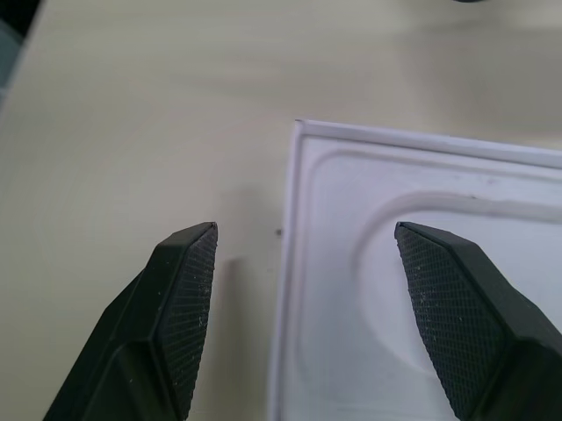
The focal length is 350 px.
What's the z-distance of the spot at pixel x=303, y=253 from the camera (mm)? 106 millimetres
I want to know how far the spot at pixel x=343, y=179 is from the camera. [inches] 4.5 inches
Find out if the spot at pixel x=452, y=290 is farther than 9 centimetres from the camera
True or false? false
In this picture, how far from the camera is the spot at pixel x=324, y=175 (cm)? 11.5 centimetres
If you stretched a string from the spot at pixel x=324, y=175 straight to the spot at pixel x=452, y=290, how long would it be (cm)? 5.6 centimetres
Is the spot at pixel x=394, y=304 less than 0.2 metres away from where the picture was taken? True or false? true
